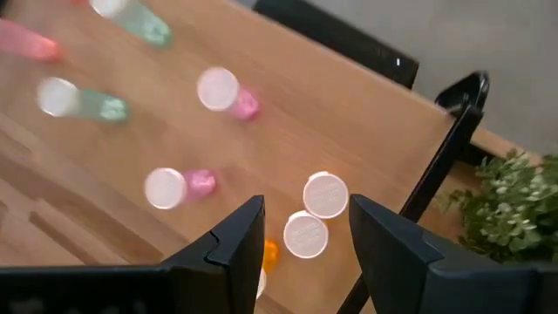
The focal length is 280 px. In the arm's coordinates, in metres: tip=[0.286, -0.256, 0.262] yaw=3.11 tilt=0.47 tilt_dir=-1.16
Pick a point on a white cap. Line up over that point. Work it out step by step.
White cap: pixel (326, 192)
Going straight down, the gripper lands at: (323, 195)
Error right in the image ≈ 0.002 m
Error up in the image ≈ 0.002 m
Image right, in the arm's axes = (cos(yaw), sin(yaw)) = (cos(3.11), sin(3.11)) = (-1.000, 0.032)
Image up, in the arm's axes = (-sin(yaw), cos(yaw)) = (-0.032, -1.000)
Move = error right · image right + error up · image up = 0.002 · (-1.000, 0.032) + 0.002 · (-0.032, -1.000) = (-0.002, -0.002) m
New position = tip + move = (0.286, -0.256) + (-0.002, -0.002) = (0.284, -0.258) m
Length of the move = √((-0.002)² + (-0.002)²) = 0.003 m
Already lined up (within 0.02 m)? 0.003 < 0.02, so yes
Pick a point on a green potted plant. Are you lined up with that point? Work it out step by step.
Green potted plant: pixel (510, 210)
Going straight down, the gripper lands at: (323, 195)
Error right in the image ≈ 0.122 m
Error up in the image ≈ -0.012 m
Image right, in the arm's axes = (cos(yaw), sin(yaw)) = (cos(3.11), sin(3.11)) = (-1.000, 0.032)
Image up, in the arm's axes = (-sin(yaw), cos(yaw)) = (-0.032, -1.000)
Move = error right · image right + error up · image up = 0.122 · (-1.000, 0.032) + (-0.012) · (-0.032, -1.000) = (-0.122, 0.016) m
New position = tip + move = (0.286, -0.256) + (-0.122, 0.016) = (0.164, -0.240) m
Length of the move = √((-0.122)² + 0.016²) = 0.123 m
Lined up (within 0.02 m)? 0.123 ≥ 0.02, so no
